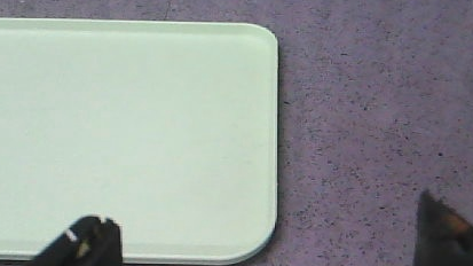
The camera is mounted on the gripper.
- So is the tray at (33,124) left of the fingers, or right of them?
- Left.
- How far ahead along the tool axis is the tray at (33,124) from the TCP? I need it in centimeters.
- 29.9 centimeters.
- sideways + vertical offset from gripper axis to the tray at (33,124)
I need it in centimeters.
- Left by 17.3 centimeters, down by 10.1 centimeters.
